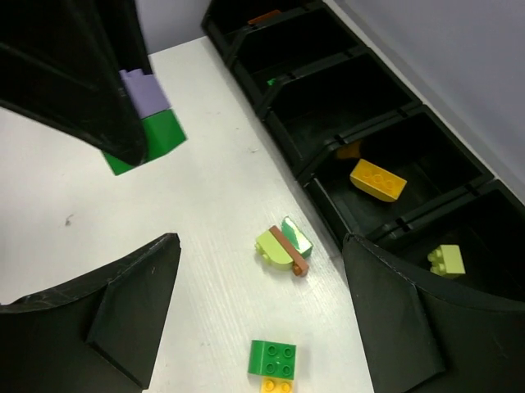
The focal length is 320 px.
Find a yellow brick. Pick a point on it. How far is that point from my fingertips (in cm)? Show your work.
Where the fingertips would meet: at (259, 240), depth ≈ 14.9 cm
Yellow brick: at (374, 180), depth ≈ 41.0 cm
Forward = object depth - fingertip depth = 41.0 - 14.9 = 26.1 cm
Right of the fingertips ≈ 14.6 cm
Down from the fingertips ≈ -3.9 cm
Total distance = sqrt(forward^2 + right^2 + down^2) = sqrt(26.1^2 + 14.6^2 + (-3.9)^2) = 30.2 cm
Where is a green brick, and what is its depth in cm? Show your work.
Position in the image: (272, 359)
Edges: (250, 356), (294, 362)
Apparent span = sqrt((294 - 250)^2 + (362 - 356)^2) = 44 px
True span ≈ 4.5 cm
Distance = focal length * true span / apparent span = 320 * 4.5 / 44 = 32.7 cm
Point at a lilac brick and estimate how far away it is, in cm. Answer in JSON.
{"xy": [144, 90], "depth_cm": 15.9}
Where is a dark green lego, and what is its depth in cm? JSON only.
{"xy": [165, 134], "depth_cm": 16.0}
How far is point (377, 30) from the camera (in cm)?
59.8
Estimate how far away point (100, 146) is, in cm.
14.7
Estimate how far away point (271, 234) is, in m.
0.378
